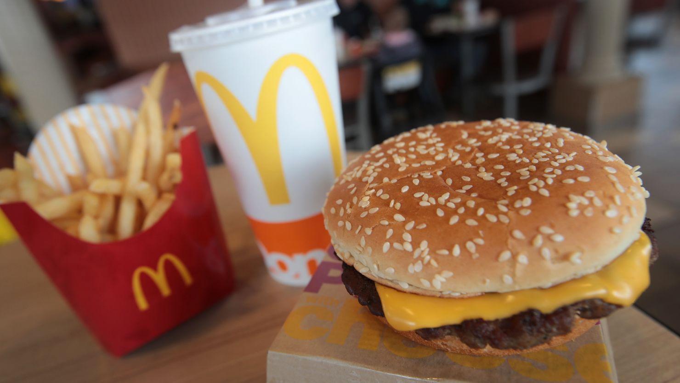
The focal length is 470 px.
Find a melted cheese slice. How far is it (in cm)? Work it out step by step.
Location: (512, 303)
Opposite edges: (385, 317), (648, 274)
Span in the image = √((648 − 385)² + (317 − 274)²) = 266 px
Real span ≈ 8.3 cm
Distance from the camera = focal length × real span ÷ span in the image = 470 × 8.3 ÷ 266 = 14.7 cm
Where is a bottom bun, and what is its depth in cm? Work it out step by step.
Location: (490, 351)
Opposite edges: (380, 320), (596, 322)
Span in the image = √((596 − 380)² + (322 − 320)²) = 216 px
Real span ≈ 7.3 cm
Distance from the camera = focal length × real span ÷ span in the image = 470 × 7.3 ÷ 216 = 15.9 cm
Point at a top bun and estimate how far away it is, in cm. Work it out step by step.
Location: (484, 208)
Opposite edges: (325, 217), (647, 195)
Span in the image = √((647 − 325)² + (217 − 195)²) = 323 px
Real span ≈ 10.6 cm
Distance from the camera = focal length × real span ÷ span in the image = 470 × 10.6 ÷ 323 = 15.4 cm
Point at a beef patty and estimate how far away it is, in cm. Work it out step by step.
Location: (505, 327)
Opposite edges: (348, 292), (617, 308)
Span in the image = √((617 − 348)² + (308 − 292)²) = 269 px
Real span ≈ 8.5 cm
Distance from the camera = focal length × real span ÷ span in the image = 470 × 8.5 ÷ 269 = 14.9 cm
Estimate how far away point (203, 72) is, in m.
0.199
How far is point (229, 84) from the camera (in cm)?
19.6
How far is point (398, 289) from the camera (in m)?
0.161
